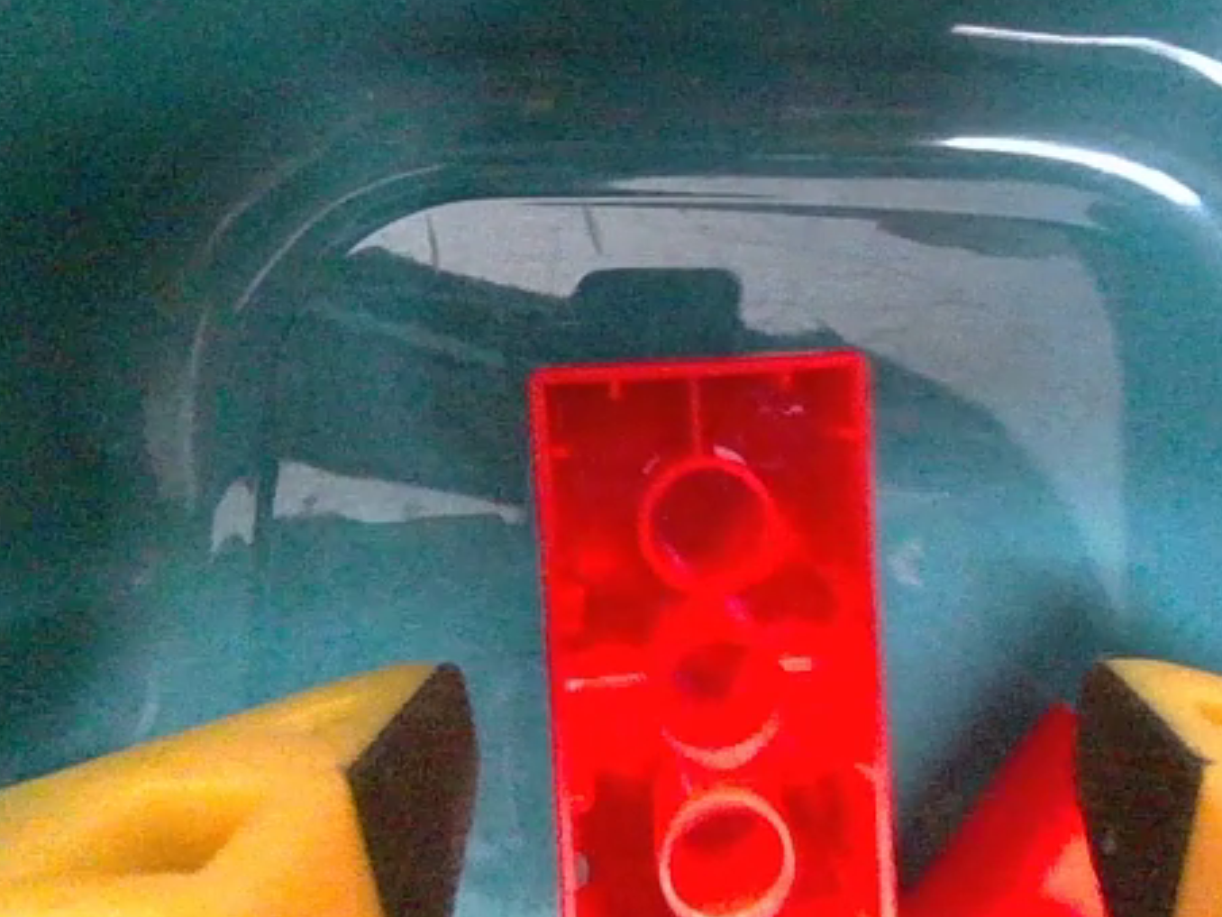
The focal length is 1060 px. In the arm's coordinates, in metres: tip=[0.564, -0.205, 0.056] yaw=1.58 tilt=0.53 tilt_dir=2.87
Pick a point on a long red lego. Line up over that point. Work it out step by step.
Long red lego: pixel (706, 677)
Where the gripper would land: (768, 699)
Gap right in the picture: about -0.006 m
Gap up in the picture: about 0.002 m
Picture right, in the arm's axes = (cos(yaw), sin(yaw)) = (cos(1.58), sin(1.58)) = (-0.009, 1.000)
Picture up, in the arm's axes = (-sin(yaw), cos(yaw)) = (-1.000, -0.009)
Move = gap right * picture right + gap up * picture up = -0.006 * (-0.009, 1.000) + 0.002 * (-1.000, -0.009) = (-0.002, -0.006) m
Target = tip + move = (0.564, -0.205) + (-0.002, -0.006) = (0.562, -0.211) m
Length of the move = sqrt((-0.002)^2 + (-0.006)^2) = 0.006 m
Lined up already (within 0.02 m)? 0.006 < 0.02, so yes
